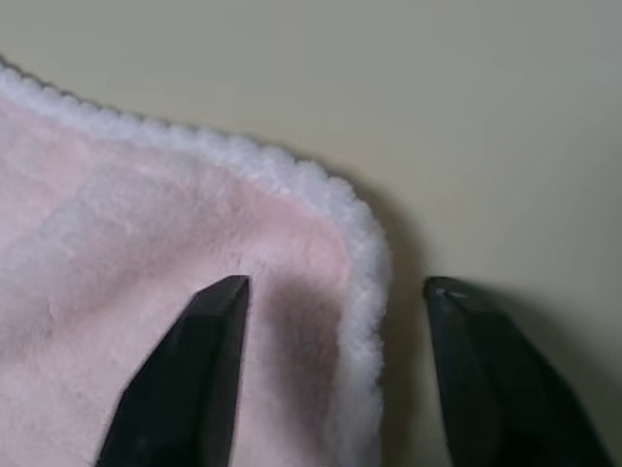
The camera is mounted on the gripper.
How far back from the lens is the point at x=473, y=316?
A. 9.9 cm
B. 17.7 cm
A
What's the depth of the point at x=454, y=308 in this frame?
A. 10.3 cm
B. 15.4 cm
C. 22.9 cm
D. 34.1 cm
A
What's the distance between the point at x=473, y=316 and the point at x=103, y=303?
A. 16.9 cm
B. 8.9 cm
B
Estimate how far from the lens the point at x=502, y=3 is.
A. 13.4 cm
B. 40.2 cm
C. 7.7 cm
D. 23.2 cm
A
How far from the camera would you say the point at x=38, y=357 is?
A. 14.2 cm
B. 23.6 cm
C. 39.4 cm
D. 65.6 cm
A
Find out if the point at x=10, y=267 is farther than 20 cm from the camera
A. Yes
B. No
B
